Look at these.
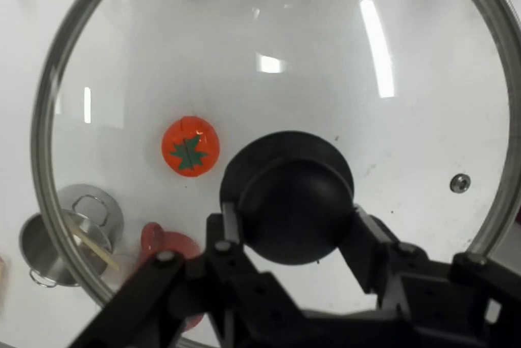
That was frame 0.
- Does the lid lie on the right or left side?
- Left
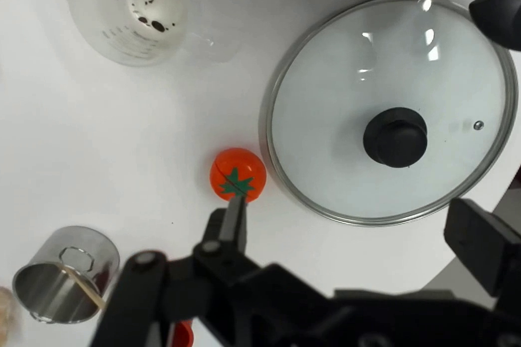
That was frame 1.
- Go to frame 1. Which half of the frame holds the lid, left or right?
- Right
